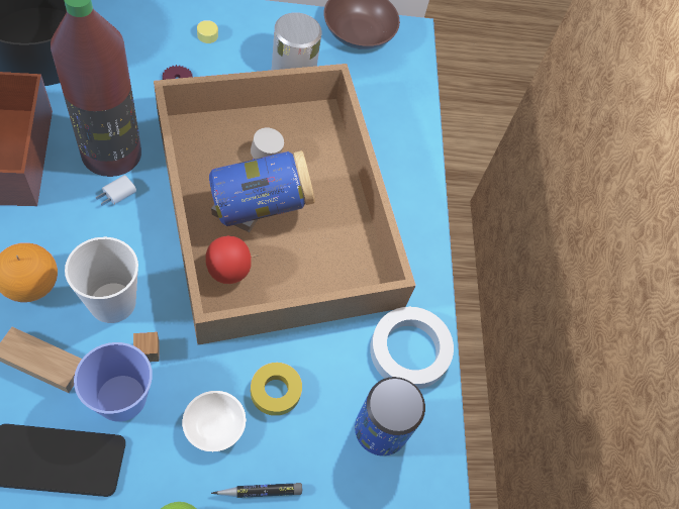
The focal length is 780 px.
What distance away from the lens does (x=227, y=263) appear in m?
1.071

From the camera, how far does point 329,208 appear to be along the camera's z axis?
1.204m

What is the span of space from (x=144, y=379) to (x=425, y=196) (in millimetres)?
514

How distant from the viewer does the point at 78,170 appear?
1.184 meters

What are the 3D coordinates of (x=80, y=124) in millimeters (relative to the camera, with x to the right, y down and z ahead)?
(-351, -176, 1084)

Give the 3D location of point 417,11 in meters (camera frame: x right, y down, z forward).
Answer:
(0.156, -0.484, 1.553)

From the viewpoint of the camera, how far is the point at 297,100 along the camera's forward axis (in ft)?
4.223

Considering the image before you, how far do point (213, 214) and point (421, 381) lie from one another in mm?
392

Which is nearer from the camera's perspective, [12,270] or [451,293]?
[12,270]

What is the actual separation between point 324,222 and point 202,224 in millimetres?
181

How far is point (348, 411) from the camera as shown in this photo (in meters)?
1.059

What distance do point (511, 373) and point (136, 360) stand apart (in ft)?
2.850

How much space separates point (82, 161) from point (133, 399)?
384 mm

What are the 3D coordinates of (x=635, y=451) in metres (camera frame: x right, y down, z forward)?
(0.413, 0.276, 1.075)

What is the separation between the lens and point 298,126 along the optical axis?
4.165 ft

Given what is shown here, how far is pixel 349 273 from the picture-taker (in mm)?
1155

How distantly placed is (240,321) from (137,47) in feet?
1.778

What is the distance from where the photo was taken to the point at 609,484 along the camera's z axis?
114.5cm

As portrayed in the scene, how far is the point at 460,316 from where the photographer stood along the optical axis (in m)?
1.843
